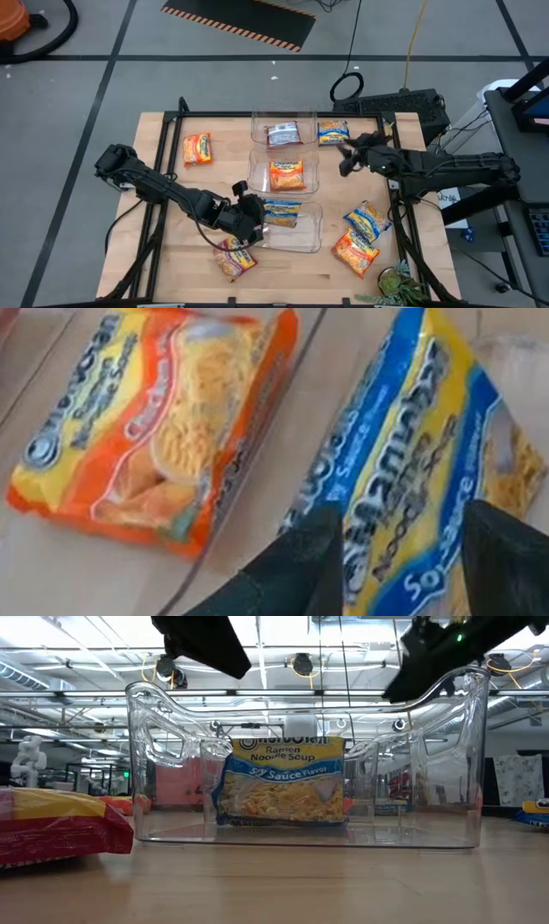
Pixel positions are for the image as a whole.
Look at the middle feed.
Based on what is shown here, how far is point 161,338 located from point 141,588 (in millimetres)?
126

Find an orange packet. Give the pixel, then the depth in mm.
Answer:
(152, 420), 292 mm

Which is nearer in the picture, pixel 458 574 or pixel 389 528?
pixel 389 528

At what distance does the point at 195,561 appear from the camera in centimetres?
29.3

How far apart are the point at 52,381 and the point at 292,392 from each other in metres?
0.15

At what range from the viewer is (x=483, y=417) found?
0.705 feet

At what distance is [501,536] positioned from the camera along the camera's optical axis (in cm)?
8.5

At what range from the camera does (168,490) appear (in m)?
0.28

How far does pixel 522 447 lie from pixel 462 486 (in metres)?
0.05

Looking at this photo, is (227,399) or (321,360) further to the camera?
(321,360)

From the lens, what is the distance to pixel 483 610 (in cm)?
9.2

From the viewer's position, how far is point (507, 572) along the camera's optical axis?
0.264 ft

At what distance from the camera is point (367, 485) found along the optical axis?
0.595 feet

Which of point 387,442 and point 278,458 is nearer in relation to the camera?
point 387,442

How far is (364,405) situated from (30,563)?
0.21 meters

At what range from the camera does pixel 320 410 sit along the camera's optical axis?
31.2 centimetres

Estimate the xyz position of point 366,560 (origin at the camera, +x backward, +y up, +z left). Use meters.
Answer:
(-0.177, -0.030, -0.029)

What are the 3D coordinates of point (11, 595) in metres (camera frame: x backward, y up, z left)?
(-0.313, -0.067, 0.130)
